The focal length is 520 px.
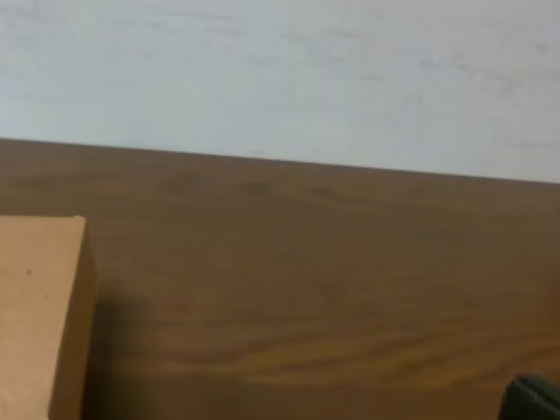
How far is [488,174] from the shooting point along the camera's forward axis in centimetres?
69.2

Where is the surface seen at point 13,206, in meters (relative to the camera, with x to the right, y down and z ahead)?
(-0.240, -0.003, 0.447)

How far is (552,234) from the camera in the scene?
58.1 cm

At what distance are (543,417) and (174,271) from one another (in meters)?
0.345

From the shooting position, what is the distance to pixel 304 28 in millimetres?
565

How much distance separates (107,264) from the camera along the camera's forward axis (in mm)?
398

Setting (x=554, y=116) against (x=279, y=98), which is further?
(x=554, y=116)

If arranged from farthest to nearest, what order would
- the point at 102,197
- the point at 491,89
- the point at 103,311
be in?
the point at 491,89
the point at 102,197
the point at 103,311

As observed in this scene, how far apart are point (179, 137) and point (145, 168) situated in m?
0.062

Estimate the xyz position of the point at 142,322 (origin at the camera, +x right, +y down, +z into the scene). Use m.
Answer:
(-0.095, 0.077, 0.349)

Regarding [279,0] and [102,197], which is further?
[279,0]

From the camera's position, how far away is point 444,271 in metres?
0.476

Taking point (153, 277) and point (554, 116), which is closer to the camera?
point (153, 277)

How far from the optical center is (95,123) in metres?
0.573

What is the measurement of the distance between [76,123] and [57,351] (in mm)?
442

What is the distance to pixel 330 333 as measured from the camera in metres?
0.374

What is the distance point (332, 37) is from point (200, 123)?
17.1 centimetres

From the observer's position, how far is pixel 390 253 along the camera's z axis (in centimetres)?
48.8

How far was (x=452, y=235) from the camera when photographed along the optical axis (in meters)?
0.538

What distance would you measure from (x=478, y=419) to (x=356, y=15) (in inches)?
16.24

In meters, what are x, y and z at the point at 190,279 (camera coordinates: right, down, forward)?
(-0.070, 0.054, 0.401)

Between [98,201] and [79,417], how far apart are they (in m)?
0.268

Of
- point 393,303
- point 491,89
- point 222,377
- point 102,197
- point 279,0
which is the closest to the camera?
point 222,377
